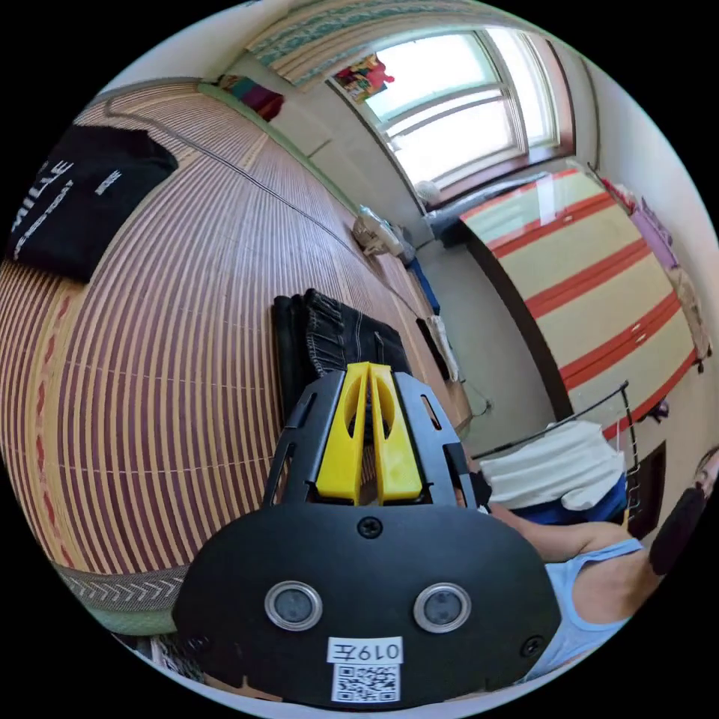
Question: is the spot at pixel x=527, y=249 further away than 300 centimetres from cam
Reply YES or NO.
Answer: NO

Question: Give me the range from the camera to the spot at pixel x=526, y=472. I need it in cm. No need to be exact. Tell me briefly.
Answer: The range from the camera to the spot at pixel x=526, y=472 is 85 centimetres.

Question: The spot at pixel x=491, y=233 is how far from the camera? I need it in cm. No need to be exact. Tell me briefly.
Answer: The distance from the camera to the spot at pixel x=491, y=233 is 156 centimetres.

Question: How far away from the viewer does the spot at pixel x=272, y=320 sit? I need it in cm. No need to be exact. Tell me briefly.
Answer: The estimated depth of the spot at pixel x=272, y=320 from the camera is 35 centimetres.

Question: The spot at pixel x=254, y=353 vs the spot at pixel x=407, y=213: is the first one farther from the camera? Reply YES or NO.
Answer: NO

